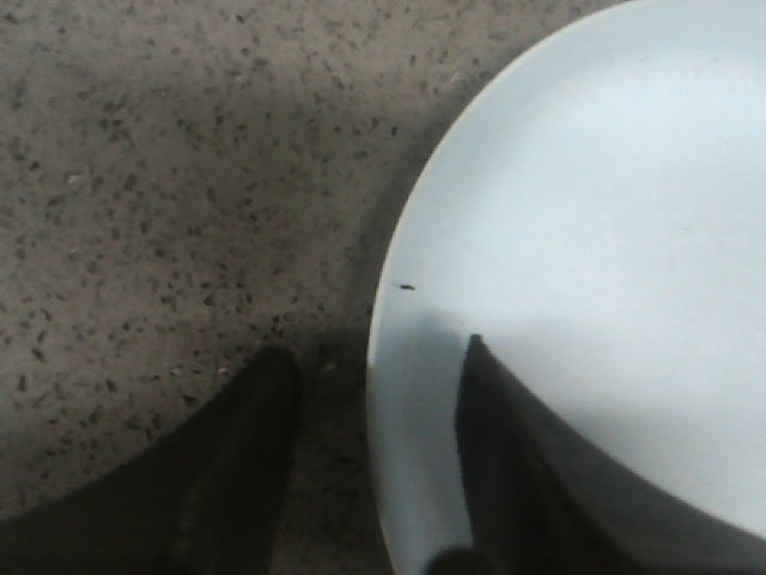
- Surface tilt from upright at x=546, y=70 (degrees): 54°
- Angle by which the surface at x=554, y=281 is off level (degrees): 4°
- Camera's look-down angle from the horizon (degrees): 78°
